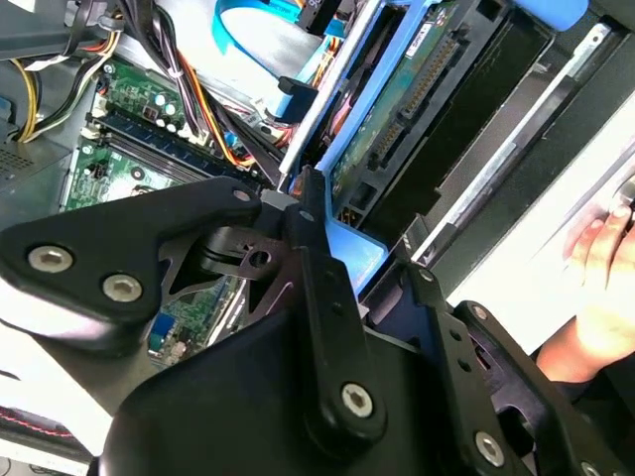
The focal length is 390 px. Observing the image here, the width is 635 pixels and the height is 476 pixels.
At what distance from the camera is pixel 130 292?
0.066 metres

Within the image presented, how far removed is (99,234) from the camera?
7.3cm

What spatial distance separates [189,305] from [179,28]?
0.261 m

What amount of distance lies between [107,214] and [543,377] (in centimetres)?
11.1

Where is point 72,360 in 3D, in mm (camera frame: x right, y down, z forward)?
(-39, 20, 62)

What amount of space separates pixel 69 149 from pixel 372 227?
315mm

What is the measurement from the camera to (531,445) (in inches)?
3.49

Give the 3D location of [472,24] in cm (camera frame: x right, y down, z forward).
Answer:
(4.6, -6.2, 11.4)

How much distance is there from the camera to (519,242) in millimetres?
388

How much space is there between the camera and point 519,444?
0.298ft

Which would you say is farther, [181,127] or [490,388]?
[181,127]

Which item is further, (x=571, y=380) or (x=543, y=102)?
(x=571, y=380)

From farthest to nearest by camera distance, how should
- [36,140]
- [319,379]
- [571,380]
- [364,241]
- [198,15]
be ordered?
[571,380] → [36,140] → [198,15] → [364,241] → [319,379]

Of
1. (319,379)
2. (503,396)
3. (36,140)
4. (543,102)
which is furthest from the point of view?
(36,140)

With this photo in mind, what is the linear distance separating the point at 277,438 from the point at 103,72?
324 mm

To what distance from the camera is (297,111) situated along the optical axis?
131 mm

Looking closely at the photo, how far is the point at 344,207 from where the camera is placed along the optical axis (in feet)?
0.469

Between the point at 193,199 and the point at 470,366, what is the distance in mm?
75

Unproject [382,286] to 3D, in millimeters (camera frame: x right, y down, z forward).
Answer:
(22, 16, 128)

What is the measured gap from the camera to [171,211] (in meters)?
0.088

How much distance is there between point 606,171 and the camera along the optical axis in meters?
0.351

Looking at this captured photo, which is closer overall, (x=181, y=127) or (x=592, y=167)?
(x=181, y=127)

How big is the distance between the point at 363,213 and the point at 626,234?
343 millimetres
